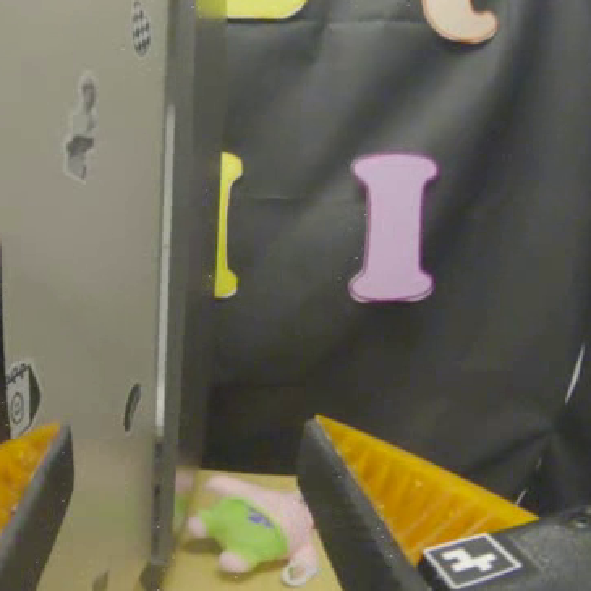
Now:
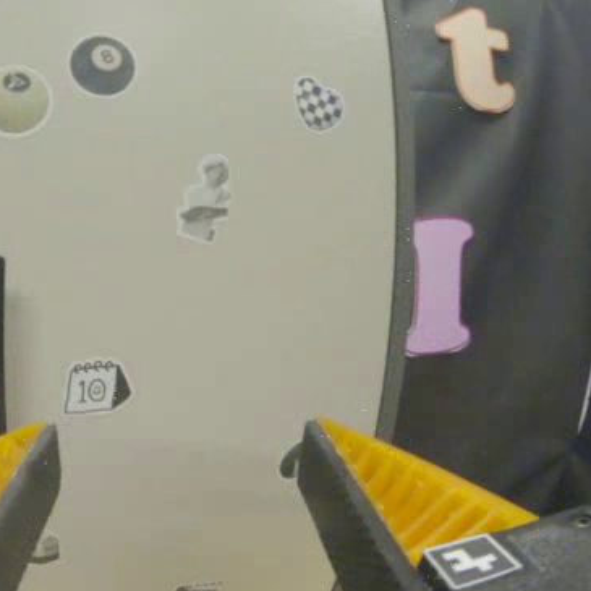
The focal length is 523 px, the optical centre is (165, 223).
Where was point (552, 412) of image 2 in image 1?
[536, 377]
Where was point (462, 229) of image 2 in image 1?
[424, 167]
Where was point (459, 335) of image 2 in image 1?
[418, 283]
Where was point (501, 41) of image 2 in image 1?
out of view
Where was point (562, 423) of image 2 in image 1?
[547, 390]
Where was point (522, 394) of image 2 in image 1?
[499, 355]
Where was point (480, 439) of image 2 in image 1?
[449, 400]
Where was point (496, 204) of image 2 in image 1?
[468, 143]
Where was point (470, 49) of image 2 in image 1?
out of view
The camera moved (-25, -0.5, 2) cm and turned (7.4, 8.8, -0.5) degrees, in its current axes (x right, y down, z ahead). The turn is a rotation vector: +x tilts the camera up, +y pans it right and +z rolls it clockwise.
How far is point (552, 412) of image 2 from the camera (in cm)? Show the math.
Same point in image 1: (536, 377)
Lens distortion: too large to triangulate
Depth by eye ≈ 85.4 cm
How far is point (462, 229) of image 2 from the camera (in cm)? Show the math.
Same point in image 1: (424, 167)
Lens distortion: too large to triangulate
Depth by eye ≈ 92.5 cm
